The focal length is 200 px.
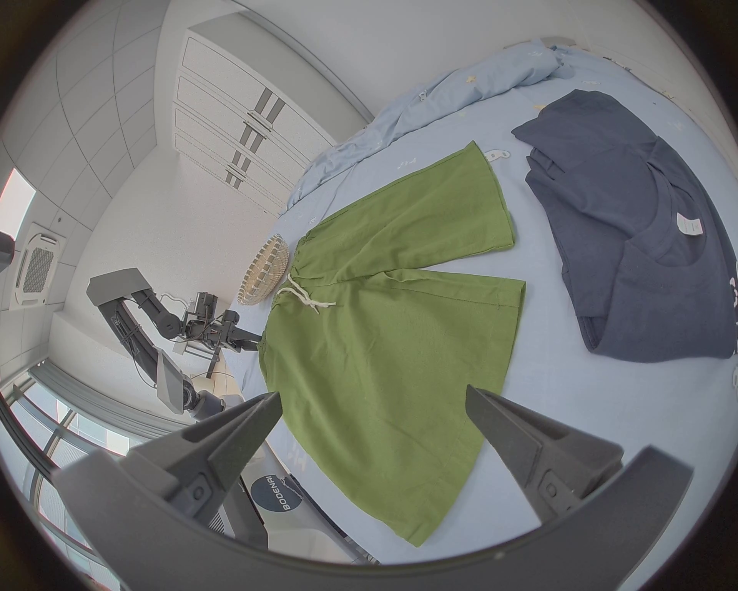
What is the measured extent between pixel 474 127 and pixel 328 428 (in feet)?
2.010

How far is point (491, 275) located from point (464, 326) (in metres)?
0.062

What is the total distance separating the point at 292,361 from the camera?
30.3 cm

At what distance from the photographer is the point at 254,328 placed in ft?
1.964

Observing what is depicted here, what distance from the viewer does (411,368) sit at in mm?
203

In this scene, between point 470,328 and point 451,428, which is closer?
point 451,428

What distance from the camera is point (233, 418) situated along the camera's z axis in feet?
0.211

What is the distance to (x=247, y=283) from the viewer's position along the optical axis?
28.27 inches

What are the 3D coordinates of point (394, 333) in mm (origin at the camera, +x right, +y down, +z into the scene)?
(31, 45, 235)

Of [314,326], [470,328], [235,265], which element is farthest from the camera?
[235,265]

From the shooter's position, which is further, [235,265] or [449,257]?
[235,265]

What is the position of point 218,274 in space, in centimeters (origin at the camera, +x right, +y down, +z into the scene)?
(-234.1, -34.1, 265.8)

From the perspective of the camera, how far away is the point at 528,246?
0.172 meters

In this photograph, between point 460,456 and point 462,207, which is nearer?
point 460,456

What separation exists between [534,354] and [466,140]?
1.376 ft

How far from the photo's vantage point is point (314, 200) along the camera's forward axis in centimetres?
82.3

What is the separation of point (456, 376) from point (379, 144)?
74.3 cm

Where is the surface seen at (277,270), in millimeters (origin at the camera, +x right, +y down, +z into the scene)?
(-282, -81, 585)

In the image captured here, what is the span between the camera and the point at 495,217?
0.209 meters

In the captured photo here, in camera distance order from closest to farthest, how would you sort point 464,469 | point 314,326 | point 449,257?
1. point 464,469
2. point 449,257
3. point 314,326

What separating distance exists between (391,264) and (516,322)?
0.173m

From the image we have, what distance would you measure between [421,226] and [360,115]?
1740 millimetres

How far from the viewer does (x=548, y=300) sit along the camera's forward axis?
0.140m
